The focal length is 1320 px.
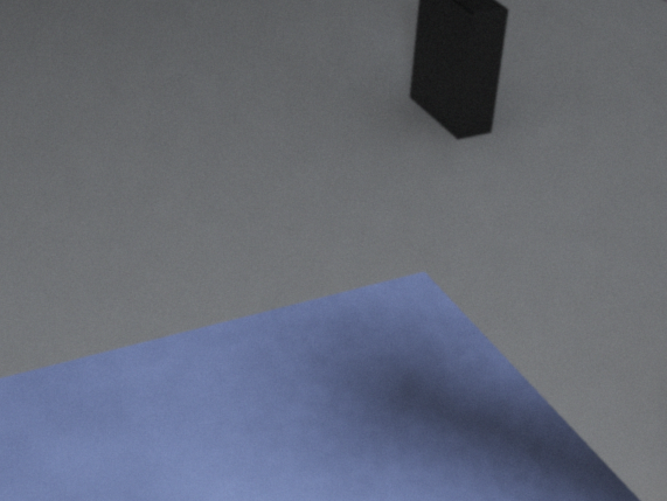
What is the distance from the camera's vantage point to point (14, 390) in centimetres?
83.3

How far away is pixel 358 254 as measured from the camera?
250.6 cm

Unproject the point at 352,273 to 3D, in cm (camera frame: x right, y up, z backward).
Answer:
(3.5, -4.3, -245.0)

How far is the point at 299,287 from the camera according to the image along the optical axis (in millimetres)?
2404

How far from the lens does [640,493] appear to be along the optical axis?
6.591 feet

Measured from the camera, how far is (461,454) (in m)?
0.806

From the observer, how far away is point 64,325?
2.274 meters

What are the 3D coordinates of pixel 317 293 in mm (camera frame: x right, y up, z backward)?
(-30, -78, -2392)

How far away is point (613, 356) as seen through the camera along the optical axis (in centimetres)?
228.7

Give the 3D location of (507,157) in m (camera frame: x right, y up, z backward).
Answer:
(0.378, 0.203, -2.852)

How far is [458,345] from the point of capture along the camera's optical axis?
2.942 ft

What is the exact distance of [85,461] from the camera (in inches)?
30.85
